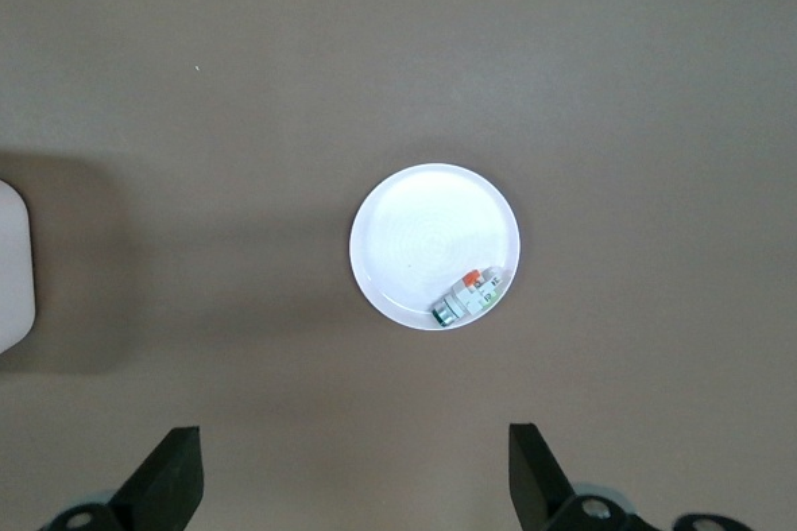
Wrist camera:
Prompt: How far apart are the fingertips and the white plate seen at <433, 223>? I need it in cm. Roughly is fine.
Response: 42

